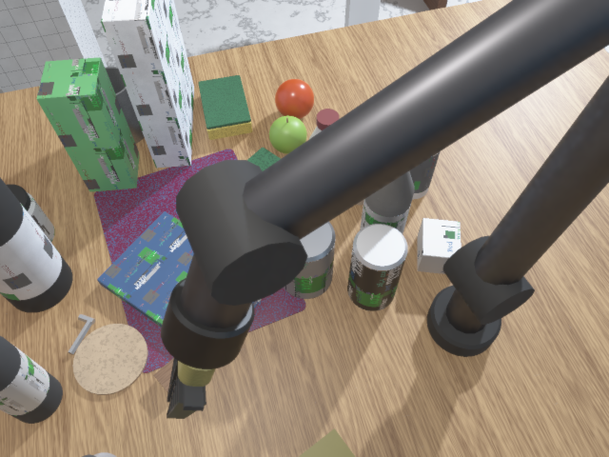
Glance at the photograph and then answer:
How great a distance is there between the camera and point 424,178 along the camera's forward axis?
78.3 centimetres

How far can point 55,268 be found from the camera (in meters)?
0.701

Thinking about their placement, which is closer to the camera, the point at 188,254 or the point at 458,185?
the point at 188,254

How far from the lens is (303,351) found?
691mm

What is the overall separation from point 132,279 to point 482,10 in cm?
86.5

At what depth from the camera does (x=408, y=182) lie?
63.8 cm

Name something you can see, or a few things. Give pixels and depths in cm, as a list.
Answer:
- ball (294, 98): 86.7 cm
- can (376, 266): 62.1 cm

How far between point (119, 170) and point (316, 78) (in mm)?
397

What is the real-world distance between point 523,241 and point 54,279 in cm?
57.8

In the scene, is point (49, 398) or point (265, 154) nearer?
point (49, 398)

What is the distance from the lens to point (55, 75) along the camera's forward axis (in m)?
0.694

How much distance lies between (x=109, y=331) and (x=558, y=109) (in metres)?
0.812

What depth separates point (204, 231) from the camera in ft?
1.115

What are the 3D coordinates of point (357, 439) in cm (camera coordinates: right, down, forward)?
(6.3, 25.1, 63.1)

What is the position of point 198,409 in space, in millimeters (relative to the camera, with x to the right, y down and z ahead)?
(-83, 141, 413)

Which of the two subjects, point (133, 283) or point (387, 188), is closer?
point (387, 188)

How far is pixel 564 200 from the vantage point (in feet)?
1.502

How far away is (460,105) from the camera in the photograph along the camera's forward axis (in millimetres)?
304
